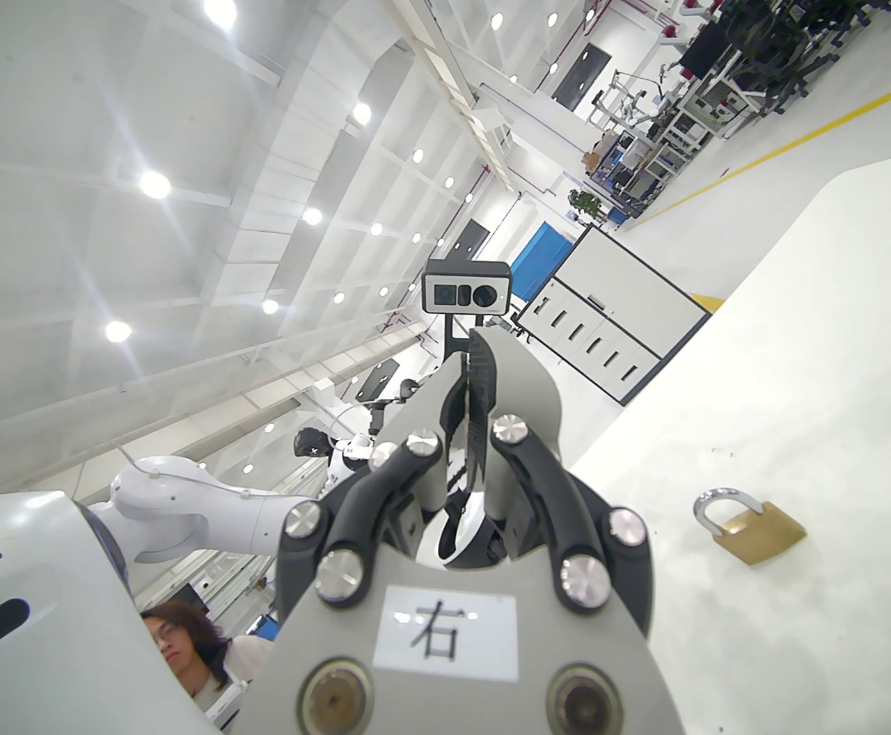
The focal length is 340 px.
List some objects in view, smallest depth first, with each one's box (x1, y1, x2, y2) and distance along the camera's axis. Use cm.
1. brass padlock: [693, 488, 806, 565], 19.9 cm
2. black and silver camera: [422, 260, 512, 315], 24.2 cm
3. white metal cabinet: [554, 228, 704, 357], 178.0 cm
4. green potted plant: [568, 189, 601, 219], 560.3 cm

